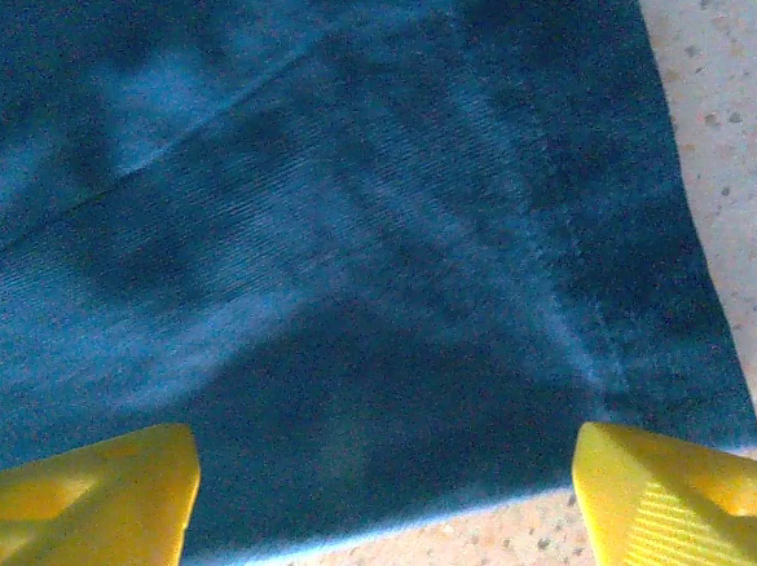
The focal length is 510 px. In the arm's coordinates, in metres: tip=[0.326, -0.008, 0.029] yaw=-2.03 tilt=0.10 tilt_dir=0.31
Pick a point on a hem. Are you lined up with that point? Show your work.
Hem: pixel (639, 269)
Going straight down, the gripper lands at: (389, 395)
Error right in the picture: about 0.045 m
Error up in the picture: about 0.030 m
Picture right, in the arm's axes = (cos(yaw), sin(yaw)) = (cos(-2.03), sin(-2.03)) = (-0.443, -0.896)
Picture up, in the arm's axes = (-sin(yaw), cos(yaw)) = (0.896, -0.443)
Move = error right * picture right + error up * picture up = 0.045 * (-0.443, -0.896) + 0.030 * (0.896, -0.443) = (0.007, -0.054) m
Goal = tip + move = (0.326, -0.008) + (0.007, -0.054) = (0.333, -0.062) m
Length of the move = sqrt(0.007^2 + (-0.054)^2) = 0.054 m
Lined up (within 0.02 m)? 0.054 >= 0.02, so no
